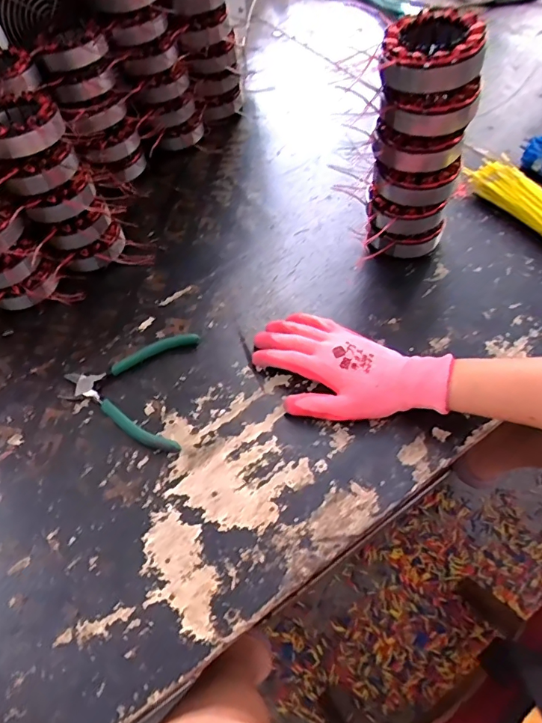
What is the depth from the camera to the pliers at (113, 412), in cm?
50.0
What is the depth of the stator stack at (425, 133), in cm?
49.7
